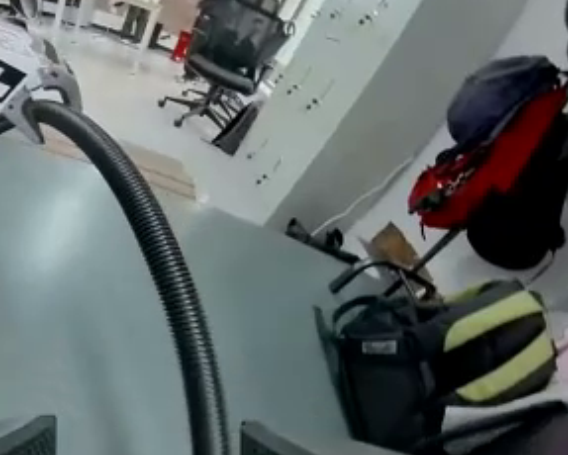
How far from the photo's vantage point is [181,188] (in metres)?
1.058

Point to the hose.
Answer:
(181, 317)

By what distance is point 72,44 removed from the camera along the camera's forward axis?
2843 millimetres

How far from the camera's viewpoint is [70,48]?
2.676m

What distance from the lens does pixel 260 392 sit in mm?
518

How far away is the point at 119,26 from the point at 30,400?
17.307 feet

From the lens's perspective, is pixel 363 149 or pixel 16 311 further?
pixel 363 149

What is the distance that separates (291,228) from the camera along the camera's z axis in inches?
45.60

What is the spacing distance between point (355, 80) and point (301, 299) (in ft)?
3.169

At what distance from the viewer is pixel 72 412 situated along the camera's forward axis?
271mm

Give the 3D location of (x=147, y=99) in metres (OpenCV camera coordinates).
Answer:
(-1.078, -1.156, 2.378)

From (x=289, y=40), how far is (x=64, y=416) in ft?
11.108

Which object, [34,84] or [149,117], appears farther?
[149,117]

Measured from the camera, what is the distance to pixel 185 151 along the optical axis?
1.930 meters

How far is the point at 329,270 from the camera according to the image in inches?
41.09

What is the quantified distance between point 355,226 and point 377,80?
697 millimetres

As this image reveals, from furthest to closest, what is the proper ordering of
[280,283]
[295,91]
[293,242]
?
[295,91] > [293,242] > [280,283]

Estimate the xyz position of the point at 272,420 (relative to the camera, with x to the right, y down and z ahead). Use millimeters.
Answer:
(4, 340, 491)
